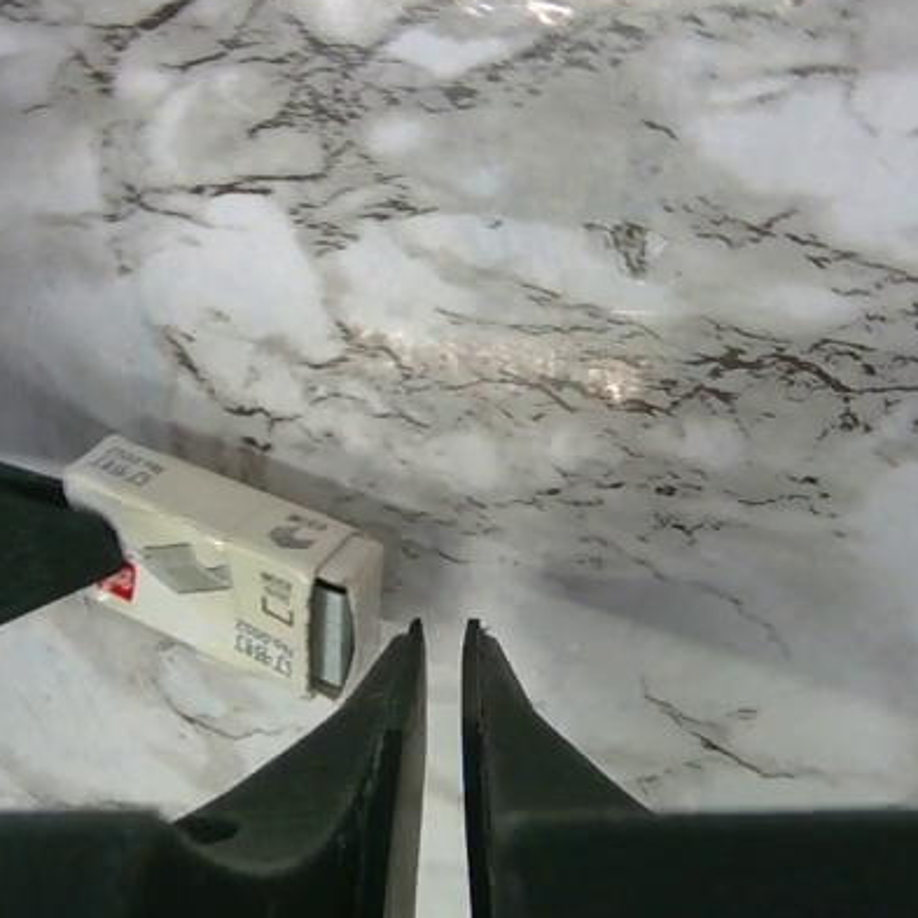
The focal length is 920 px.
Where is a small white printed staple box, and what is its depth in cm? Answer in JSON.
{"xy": [246, 575], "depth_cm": 16.2}
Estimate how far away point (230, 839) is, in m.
0.071
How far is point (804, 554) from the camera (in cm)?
14.1
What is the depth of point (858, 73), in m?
0.111
